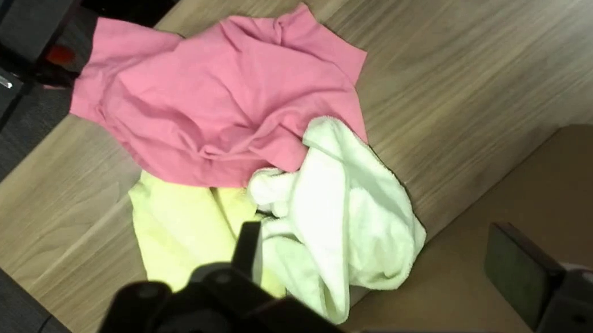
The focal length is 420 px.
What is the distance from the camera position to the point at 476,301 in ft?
1.203

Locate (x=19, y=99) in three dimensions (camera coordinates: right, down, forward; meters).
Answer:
(-0.281, -0.068, 0.428)

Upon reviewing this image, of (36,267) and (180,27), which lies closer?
(180,27)

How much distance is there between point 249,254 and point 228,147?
29.6cm

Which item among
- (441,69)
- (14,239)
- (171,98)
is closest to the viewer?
(171,98)

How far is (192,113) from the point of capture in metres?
0.430

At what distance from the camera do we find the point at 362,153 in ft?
1.488

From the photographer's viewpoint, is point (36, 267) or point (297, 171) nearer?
point (297, 171)

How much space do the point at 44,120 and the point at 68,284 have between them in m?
0.863

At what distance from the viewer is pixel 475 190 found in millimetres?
482

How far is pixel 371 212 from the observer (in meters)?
0.414

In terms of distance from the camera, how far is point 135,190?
451 millimetres

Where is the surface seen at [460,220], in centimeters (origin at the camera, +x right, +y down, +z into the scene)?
(18.8, 6.3, 47.8)

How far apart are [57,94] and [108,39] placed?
86.9 centimetres

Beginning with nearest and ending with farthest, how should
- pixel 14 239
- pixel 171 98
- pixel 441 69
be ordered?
pixel 171 98 → pixel 441 69 → pixel 14 239

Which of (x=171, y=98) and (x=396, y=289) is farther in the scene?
(x=396, y=289)

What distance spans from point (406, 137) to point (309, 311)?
402 millimetres

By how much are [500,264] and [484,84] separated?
364mm

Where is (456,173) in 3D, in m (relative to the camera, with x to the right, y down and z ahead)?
(0.183, 0.008, 0.478)

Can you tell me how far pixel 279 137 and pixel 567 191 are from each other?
27.7 cm

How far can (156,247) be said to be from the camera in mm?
483

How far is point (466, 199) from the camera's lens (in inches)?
19.03

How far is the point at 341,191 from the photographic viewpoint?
16.30 inches
